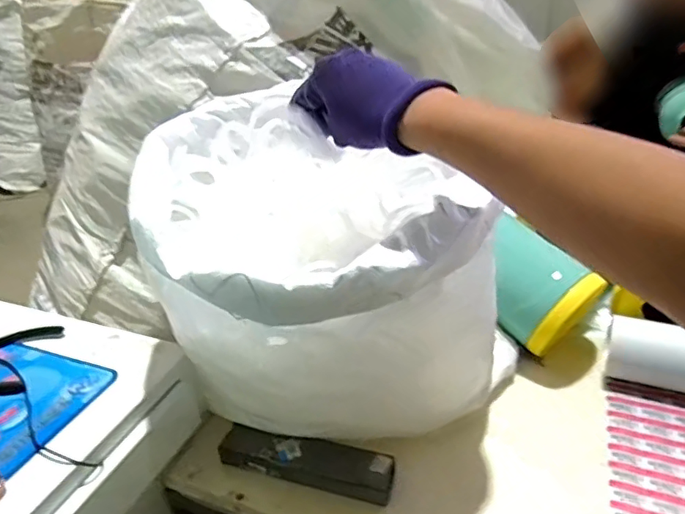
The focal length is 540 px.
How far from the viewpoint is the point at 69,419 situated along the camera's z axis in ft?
1.79

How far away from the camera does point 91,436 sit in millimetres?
527

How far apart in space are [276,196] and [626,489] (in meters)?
0.49

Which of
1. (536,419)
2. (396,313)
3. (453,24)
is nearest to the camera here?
(396,313)

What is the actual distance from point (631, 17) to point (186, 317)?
4.380 feet

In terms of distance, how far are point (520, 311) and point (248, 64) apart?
1.738 feet

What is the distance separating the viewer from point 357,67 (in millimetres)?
423

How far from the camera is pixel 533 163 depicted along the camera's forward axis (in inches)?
13.47

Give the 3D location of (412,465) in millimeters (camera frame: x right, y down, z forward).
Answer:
(77, 233, 606)

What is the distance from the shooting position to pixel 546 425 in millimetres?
656

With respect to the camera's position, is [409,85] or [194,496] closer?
[409,85]

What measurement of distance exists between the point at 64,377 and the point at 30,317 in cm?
15.9

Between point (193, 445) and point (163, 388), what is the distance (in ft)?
0.29

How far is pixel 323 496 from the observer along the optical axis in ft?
1.89

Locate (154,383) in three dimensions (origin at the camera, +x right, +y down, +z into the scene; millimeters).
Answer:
(-208, 140, 589)

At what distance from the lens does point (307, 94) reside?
45.2 cm

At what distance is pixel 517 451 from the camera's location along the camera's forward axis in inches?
24.65

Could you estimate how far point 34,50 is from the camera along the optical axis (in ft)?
6.61

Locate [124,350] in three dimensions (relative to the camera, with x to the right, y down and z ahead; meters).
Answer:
(-0.263, 0.113, 0.642)

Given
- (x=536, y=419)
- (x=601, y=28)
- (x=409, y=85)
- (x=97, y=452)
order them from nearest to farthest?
1. (x=409, y=85)
2. (x=97, y=452)
3. (x=536, y=419)
4. (x=601, y=28)

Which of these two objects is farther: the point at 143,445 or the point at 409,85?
the point at 143,445

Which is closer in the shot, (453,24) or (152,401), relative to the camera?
(152,401)

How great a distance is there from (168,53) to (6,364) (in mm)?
519
